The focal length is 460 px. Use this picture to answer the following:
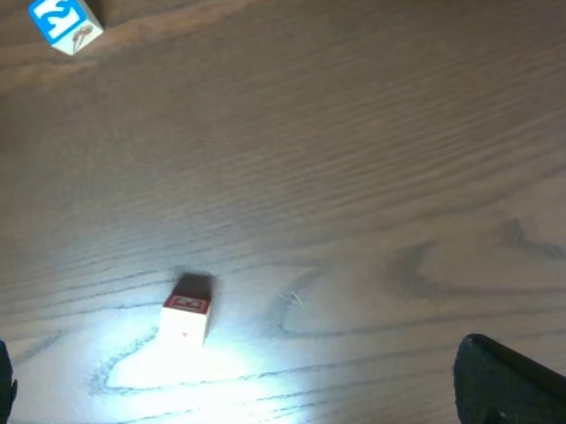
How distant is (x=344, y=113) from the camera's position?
310mm

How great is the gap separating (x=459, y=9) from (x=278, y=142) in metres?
0.143

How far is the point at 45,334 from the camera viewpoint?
32.3 centimetres

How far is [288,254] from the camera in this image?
1.053 feet

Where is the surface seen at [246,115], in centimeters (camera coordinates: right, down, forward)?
(-2.5, -6.5, 30.8)

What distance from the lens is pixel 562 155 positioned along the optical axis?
31.9 centimetres

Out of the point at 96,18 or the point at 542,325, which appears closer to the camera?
the point at 96,18

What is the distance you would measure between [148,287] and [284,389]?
0.404 ft

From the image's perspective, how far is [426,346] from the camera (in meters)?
0.332

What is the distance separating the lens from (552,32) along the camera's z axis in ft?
1.012

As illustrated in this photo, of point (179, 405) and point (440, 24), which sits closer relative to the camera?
point (440, 24)

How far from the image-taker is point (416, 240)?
0.322 metres

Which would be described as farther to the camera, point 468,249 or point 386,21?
point 468,249

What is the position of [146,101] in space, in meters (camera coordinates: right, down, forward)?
(-0.094, -0.076, 0.304)

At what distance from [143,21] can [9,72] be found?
10.3 centimetres

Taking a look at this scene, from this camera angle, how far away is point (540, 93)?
1.027 ft

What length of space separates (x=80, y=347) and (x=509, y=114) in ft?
1.113

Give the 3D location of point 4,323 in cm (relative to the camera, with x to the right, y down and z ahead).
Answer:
(-20.9, 8.5, 32.0)

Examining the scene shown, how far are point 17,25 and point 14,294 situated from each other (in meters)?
0.194

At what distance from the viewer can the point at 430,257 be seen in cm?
32.4

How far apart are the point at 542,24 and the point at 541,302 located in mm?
182
